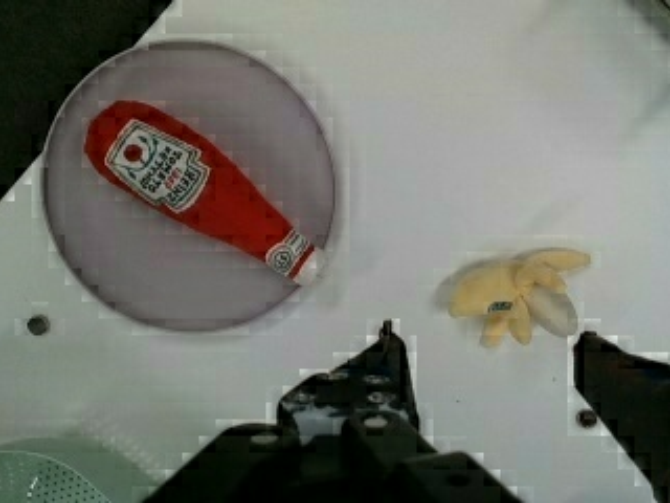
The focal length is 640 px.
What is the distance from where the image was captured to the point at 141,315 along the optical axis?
564 mm

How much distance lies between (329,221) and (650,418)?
1.423 ft

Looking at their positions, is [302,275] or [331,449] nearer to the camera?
[331,449]

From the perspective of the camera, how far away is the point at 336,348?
582 millimetres

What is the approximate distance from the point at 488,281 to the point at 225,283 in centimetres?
23.2

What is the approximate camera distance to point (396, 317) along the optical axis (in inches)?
22.85

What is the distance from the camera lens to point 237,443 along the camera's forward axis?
10.2 centimetres

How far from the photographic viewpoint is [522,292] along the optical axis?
56.5 cm

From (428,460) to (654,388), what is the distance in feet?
0.25

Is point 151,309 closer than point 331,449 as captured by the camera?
No

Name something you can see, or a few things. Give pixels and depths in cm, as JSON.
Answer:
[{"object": "banana", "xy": [520, 294], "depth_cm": 56.5}]

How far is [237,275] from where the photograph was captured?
0.57 metres

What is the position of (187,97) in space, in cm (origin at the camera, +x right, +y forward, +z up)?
(-12.4, 55.0, 13.0)

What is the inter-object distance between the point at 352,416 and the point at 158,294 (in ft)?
1.57

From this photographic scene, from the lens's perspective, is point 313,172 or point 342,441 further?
point 313,172

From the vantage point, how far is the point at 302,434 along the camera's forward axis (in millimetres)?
115

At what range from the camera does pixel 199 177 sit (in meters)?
0.52

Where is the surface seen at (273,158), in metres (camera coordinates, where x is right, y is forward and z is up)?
(-0.053, 0.556, 0.080)
